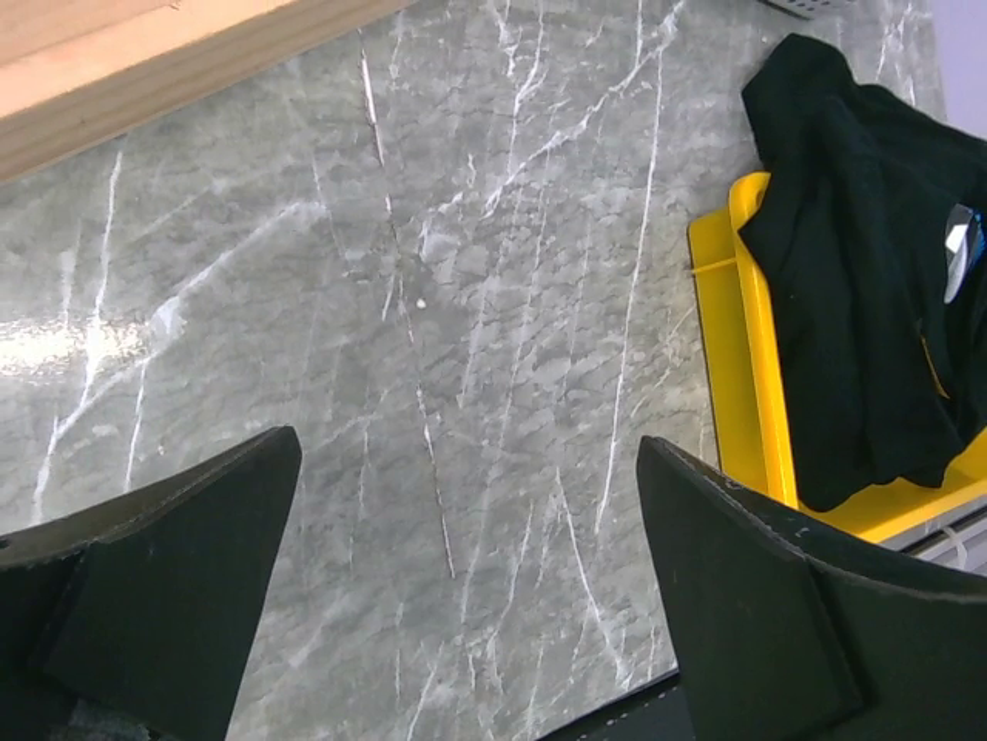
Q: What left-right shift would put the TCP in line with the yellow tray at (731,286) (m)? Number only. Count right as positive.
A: +0.16
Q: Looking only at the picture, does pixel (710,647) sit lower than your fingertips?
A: yes
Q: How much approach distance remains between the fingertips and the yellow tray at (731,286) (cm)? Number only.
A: 21
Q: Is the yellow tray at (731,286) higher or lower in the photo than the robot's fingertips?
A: higher
